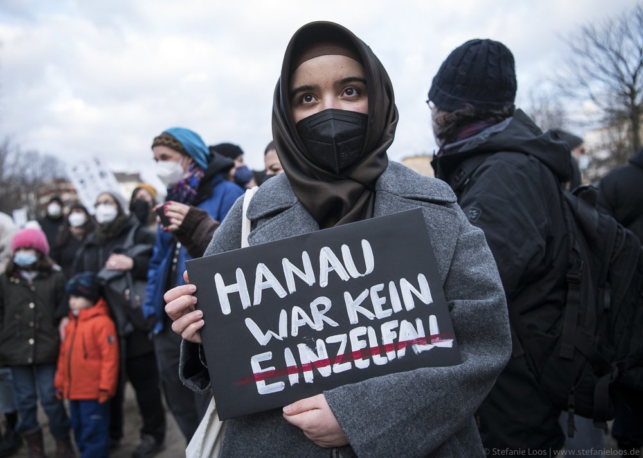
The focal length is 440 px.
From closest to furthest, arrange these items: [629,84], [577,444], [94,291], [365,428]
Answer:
[365,428] < [577,444] < [94,291] < [629,84]

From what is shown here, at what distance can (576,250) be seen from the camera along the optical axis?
81.1 inches

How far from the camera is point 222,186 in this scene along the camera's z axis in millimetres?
3230

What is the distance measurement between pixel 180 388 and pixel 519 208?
2.57 meters

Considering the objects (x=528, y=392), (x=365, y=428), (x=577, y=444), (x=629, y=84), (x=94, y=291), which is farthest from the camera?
(x=629, y=84)

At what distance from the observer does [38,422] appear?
4254 millimetres

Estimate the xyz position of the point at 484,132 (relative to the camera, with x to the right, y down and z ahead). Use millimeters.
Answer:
(813, -480, 2180)

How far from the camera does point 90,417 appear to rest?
3793 mm

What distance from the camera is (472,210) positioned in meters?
1.93

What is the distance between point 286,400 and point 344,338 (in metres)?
0.25

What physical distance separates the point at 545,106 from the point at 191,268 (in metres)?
32.7

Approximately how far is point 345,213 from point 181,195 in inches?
75.3

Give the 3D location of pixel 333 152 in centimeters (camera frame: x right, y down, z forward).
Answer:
(4, -26, 150)

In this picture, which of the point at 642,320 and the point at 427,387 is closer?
the point at 427,387

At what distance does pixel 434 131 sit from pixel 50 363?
4155 millimetres

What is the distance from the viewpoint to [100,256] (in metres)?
4.58

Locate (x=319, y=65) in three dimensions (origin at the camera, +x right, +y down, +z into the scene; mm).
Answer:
(-6, -578, 1548)

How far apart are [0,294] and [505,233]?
4771mm

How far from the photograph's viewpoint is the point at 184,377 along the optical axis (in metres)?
1.47

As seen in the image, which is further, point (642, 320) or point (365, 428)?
point (642, 320)

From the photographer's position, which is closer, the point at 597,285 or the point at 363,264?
the point at 363,264

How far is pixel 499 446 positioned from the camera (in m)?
2.00

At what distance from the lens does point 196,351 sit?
1.49 m
